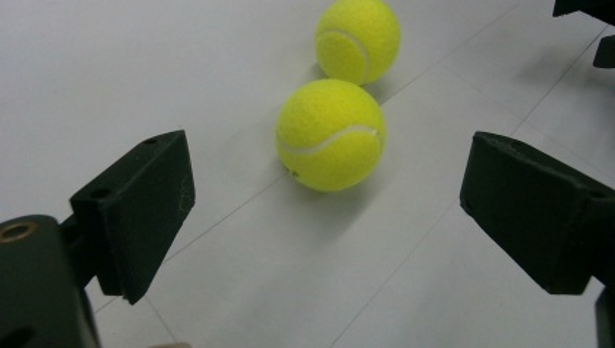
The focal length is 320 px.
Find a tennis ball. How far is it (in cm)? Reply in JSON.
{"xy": [329, 126], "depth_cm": 16.1}
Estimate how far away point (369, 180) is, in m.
0.22
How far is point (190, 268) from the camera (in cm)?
16.9
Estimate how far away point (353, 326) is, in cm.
16.5
